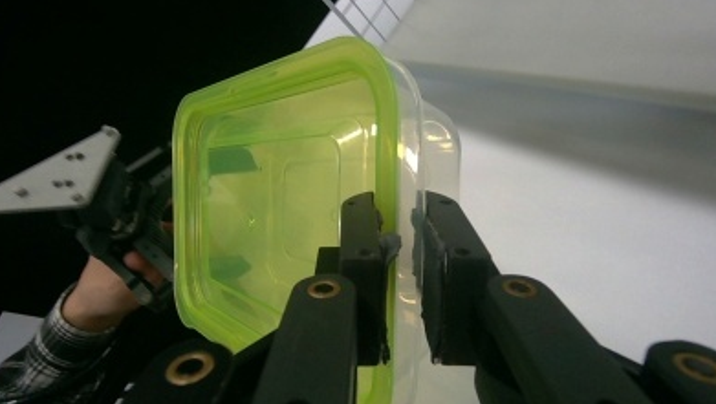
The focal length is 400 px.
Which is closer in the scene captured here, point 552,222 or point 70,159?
point 552,222

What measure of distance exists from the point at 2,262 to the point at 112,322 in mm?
1005

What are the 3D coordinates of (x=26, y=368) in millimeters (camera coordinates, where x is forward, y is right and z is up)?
(373, -310, -156)

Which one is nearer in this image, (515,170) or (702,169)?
(702,169)

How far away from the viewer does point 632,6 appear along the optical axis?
0.696 feet

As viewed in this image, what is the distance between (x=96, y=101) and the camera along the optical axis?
0.987 meters

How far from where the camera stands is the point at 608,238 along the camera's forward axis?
0.182 meters

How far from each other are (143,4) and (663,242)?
1123 mm

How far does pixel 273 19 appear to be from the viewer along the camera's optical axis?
109.3cm

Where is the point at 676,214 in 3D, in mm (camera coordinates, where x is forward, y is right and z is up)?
(168, 137, -6)

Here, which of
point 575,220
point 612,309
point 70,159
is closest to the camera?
point 612,309

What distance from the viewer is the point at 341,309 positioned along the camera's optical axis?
6.7 centimetres

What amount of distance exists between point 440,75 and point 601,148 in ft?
0.486

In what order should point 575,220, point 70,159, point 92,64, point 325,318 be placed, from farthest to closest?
point 92,64 → point 70,159 → point 575,220 → point 325,318

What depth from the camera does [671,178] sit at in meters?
0.176

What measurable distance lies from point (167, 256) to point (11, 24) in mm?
941

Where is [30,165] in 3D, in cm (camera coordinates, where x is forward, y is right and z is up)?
(98.4, -81.0, 9.1)

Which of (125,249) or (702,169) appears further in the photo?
(125,249)

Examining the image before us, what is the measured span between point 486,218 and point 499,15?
15.4 cm

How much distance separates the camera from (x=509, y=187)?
229 mm

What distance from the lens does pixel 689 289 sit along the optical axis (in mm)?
154

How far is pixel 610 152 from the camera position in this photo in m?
0.199

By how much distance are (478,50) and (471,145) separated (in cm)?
7.1
